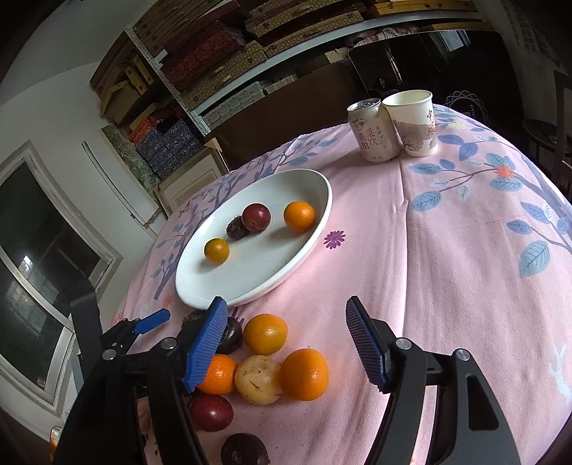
If I tell a helper to swap the paper cup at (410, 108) with the orange at (304, 373), in which direction would they carry the orange at (304, 373) across the image, right or left? -> right
To focus on the red fruit at (255, 215) instead of the paper cup, should a photographer set the lens nearer or farther? -> farther
In a top-to-bottom list of what's in the photo, would the paper cup be placed ahead of the red fruit at (255, 215)? -> yes
Someone meant to say 'the right one' of the paper cup and the orange at (304, 373), as the camera sees them, but said 'the left one' by mistake. Which did they intend, the orange at (304, 373) or the paper cup? -> the paper cup
If a lamp at the camera lit two equally pale objects, which would get more light, the paper cup or the red fruit at (255, 215)? -> the paper cup
If pixels are streamed from the bottom row upward, does the orange at (304, 373) arrive after the paper cup? -> no
